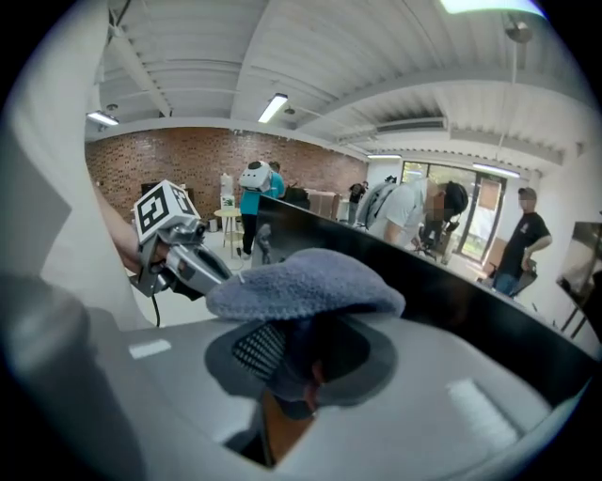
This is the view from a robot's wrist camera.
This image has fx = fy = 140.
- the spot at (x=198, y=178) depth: 2.73 m.
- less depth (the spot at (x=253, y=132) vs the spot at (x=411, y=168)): The spot at (x=253, y=132).
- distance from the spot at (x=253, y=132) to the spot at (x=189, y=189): 2.06 m.
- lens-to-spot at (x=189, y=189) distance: 2.70 m.
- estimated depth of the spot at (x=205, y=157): 2.65 m.
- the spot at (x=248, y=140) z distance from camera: 2.98 m.
